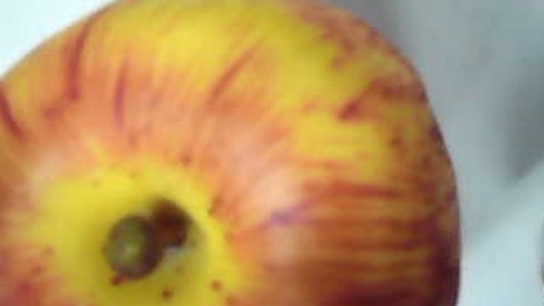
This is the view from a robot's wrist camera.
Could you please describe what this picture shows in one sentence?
The picture shows a close-up of a yellow and red streaked apple, or a replica of one, against a pale, blurry background.
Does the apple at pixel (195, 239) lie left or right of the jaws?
left
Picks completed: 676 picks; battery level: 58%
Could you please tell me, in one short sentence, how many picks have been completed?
676 picks have been completed.
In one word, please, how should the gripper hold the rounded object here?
Gently
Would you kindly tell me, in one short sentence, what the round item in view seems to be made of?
It seems to be either real fruit flesh and skin or a glossy imitation such as plastic or foam.
